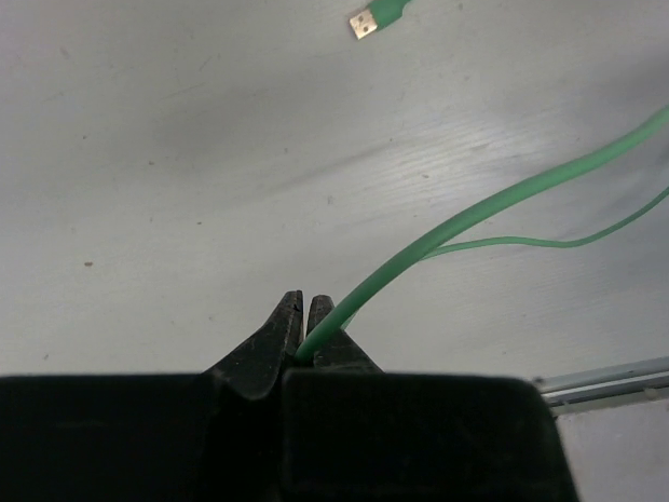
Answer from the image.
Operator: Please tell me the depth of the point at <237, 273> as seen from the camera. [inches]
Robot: 12.9 inches
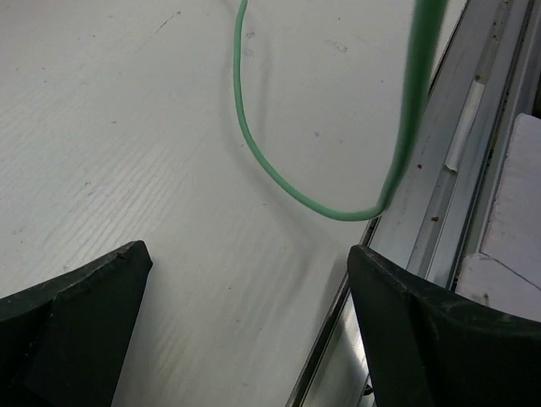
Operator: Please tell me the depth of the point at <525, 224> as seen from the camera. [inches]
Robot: 6.6 inches
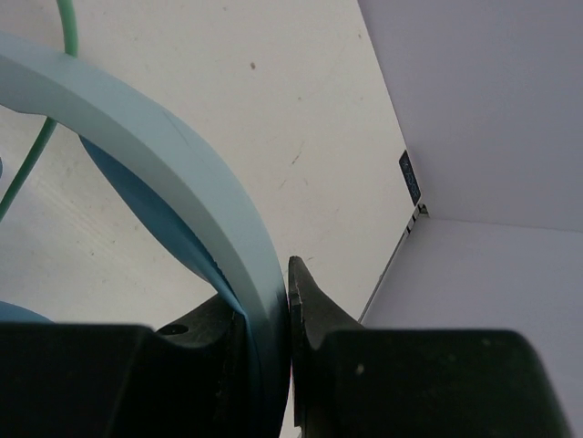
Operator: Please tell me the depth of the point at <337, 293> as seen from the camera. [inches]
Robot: 20.0 inches
